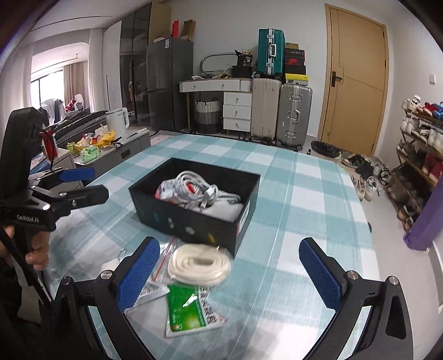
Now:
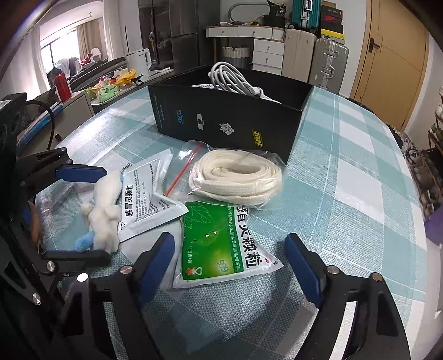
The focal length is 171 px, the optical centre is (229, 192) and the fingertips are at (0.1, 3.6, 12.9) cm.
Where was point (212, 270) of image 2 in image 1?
[187, 326]
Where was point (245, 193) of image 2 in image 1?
[204, 279]
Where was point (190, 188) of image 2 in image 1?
[169, 275]
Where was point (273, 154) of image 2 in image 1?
[223, 248]
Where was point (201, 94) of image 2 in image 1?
[168, 206]
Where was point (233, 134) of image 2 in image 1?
[195, 234]
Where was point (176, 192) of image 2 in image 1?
[161, 277]
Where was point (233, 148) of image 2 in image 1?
[196, 243]
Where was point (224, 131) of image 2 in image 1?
[188, 231]
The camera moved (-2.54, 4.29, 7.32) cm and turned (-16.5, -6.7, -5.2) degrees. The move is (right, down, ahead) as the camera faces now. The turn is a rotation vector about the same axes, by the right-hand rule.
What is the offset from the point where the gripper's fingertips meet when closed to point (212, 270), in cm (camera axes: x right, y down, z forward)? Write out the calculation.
Same point in image 1: (187, 326)
Lens distortion: too large to triangulate
Estimated depth ≈ 9.8 cm
Right of the camera ≈ -1.1 cm
Down from the camera ≈ 4.9 cm
From the fingertips = (right, down, depth) - fingertips = (-1.1, 4.9, 9.8) - (0.1, 3.6, 12.9) = (-1.2, 1.3, -3.1) cm
Would closing now pinch that exact spot? maybe
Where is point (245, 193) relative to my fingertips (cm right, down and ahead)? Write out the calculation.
Same point in image 1: (204, 279)
Lens distortion: too large to triangulate
Estimated depth ≈ 12.5 cm
Right of the camera = (x - centre x) × depth / focal length = (245 - 229) × 12.5 / 171 = 1.2 cm
Down from the camera = (y - centre y) × depth / focal length = (193 - 192) × 12.5 / 171 = 0.1 cm
From the fingertips = (right, down, depth) - fingertips = (1.2, 0.1, 12.5) - (0.1, 3.6, 12.9) = (1.1, -3.5, -0.4) cm
Would closing now pinch that exact spot? no
